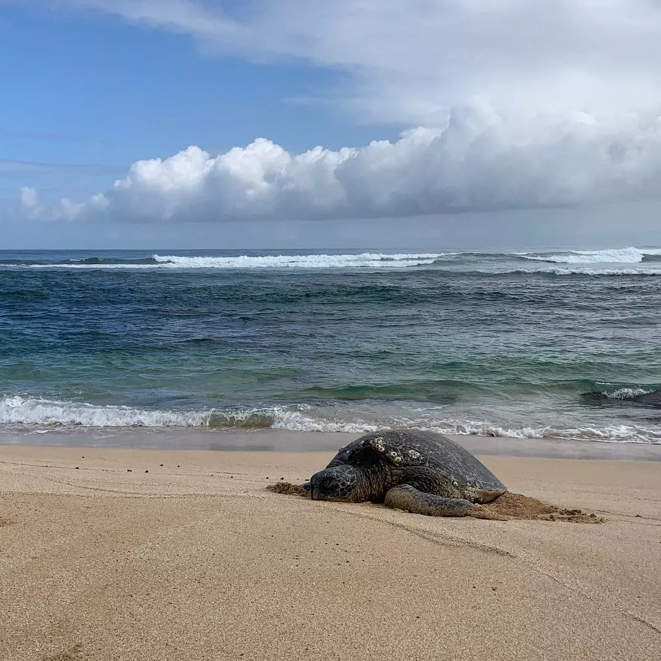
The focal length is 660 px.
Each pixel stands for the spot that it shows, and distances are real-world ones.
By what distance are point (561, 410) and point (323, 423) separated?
14.0ft

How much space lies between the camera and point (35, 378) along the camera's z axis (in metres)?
13.3

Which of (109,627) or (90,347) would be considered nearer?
(109,627)

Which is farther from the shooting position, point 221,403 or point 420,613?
point 221,403

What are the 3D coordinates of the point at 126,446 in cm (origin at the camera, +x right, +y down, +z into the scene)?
(-294, 166, 923)

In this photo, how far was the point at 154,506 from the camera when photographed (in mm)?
5030

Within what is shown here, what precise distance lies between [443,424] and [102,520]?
6876 mm

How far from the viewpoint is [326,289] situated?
32555 mm

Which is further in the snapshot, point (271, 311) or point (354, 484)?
point (271, 311)

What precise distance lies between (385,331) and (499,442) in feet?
34.8

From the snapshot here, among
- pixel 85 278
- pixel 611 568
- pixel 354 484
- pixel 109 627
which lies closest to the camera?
pixel 109 627

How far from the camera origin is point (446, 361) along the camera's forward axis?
15277 mm

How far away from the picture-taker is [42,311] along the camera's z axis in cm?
2361

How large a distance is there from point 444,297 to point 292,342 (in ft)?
44.3

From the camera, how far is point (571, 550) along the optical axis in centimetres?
454

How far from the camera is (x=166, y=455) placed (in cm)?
860

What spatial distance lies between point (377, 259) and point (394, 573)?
5812cm

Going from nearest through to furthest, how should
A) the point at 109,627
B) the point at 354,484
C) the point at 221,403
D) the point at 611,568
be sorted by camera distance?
the point at 109,627
the point at 611,568
the point at 354,484
the point at 221,403

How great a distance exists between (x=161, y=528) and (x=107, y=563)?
681 mm

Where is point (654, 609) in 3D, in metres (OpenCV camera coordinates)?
(1.76, 1.52, 3.59)

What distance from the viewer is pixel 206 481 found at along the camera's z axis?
676 cm

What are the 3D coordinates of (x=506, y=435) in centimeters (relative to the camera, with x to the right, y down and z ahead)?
(268, 162, 1009)

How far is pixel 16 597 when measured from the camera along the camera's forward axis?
322 cm
